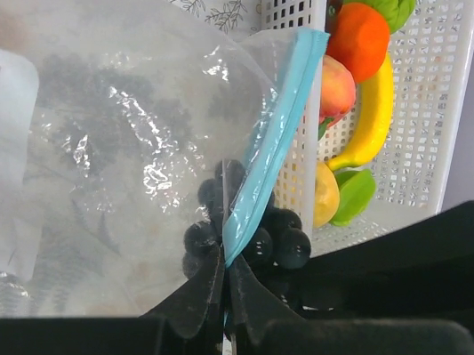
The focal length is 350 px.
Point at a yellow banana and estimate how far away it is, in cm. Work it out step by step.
Position in the image: (377, 91)
Edge pixels: (349, 167), (391, 69)
Apparent size = √((391 − 349)² + (167 − 69)²) = 107 px
Actual size ≈ 12.3 cm
Distance = focal length × actual size ÷ apparent size = 350 × 12.3 ÷ 107 = 40.2 cm
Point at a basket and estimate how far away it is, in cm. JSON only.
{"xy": [430, 51], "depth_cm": 40.3}
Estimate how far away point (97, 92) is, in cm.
26.5
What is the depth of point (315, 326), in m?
0.033
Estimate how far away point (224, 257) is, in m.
0.127
